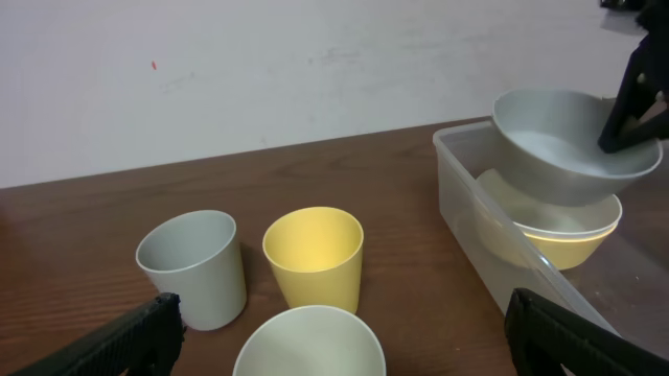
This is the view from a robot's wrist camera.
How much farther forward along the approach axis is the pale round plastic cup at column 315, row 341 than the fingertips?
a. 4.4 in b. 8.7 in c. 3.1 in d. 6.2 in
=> c
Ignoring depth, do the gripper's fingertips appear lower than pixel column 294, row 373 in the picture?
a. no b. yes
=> a
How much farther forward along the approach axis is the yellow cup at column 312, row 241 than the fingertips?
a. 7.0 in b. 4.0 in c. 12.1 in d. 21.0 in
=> a
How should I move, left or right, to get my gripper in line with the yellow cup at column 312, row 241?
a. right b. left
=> b
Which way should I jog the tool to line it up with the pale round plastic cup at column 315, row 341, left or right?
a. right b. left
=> b
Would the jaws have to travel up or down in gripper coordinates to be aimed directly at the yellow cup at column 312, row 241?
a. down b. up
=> a
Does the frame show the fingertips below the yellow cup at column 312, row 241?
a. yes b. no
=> a
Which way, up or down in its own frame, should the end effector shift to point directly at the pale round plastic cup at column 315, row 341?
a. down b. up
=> a
